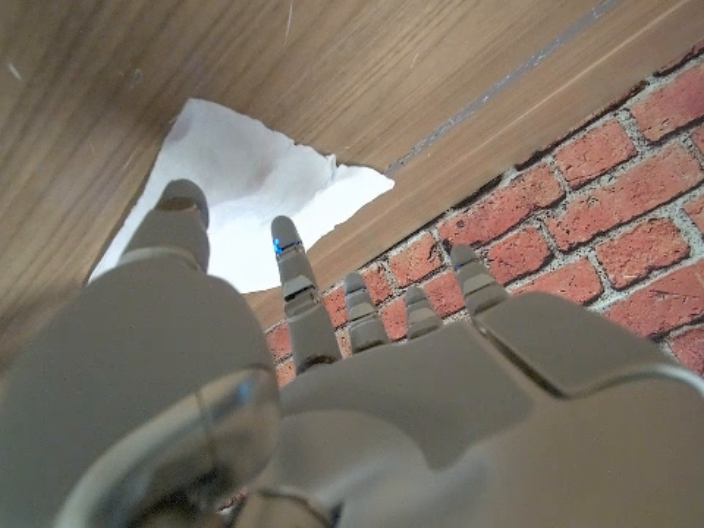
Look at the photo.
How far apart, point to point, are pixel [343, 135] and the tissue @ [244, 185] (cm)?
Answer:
Best guess: 7.3 centimetres.
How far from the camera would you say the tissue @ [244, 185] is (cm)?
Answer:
Looks like 20.7 centimetres.
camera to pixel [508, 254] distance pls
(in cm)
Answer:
Estimated at 51.2 centimetres.
